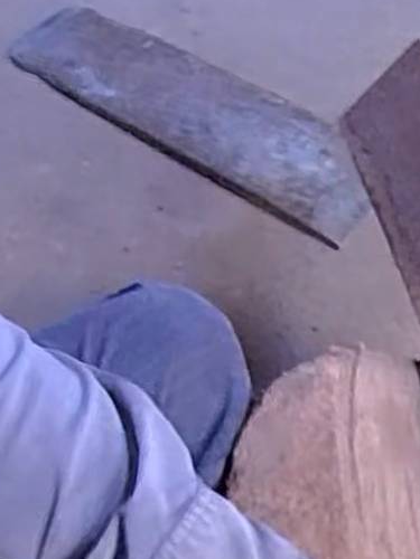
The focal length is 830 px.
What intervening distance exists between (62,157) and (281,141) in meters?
0.338

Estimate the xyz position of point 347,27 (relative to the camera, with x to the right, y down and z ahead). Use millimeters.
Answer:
(234, -430, 1384)

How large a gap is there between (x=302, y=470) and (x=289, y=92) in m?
0.822

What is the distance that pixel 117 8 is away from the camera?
1.559 meters

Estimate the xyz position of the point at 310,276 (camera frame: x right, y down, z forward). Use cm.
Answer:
(12.9, -0.4, 106.4)

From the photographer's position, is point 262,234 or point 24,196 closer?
point 262,234

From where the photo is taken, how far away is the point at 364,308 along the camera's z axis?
1.020 m

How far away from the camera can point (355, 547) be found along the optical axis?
529 mm

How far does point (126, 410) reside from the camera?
417 mm

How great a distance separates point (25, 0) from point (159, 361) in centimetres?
130.6

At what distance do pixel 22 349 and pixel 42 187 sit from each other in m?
0.859

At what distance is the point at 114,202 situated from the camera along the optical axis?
119.5 cm

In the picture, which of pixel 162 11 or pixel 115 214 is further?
pixel 162 11

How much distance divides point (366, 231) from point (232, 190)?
0.652 ft

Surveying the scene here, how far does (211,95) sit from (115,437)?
91.8 centimetres

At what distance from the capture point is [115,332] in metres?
0.475

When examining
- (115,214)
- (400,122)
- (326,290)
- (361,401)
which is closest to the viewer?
(361,401)

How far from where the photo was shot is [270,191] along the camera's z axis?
1.151m

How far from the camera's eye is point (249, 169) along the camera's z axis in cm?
117.3

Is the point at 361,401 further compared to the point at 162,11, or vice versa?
the point at 162,11

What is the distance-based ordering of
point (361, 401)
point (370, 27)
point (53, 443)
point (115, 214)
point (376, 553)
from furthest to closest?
point (370, 27) > point (115, 214) > point (361, 401) > point (376, 553) > point (53, 443)

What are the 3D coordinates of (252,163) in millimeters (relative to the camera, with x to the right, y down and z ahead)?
(60, -165, 1175)

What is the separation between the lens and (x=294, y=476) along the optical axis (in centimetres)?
54.6
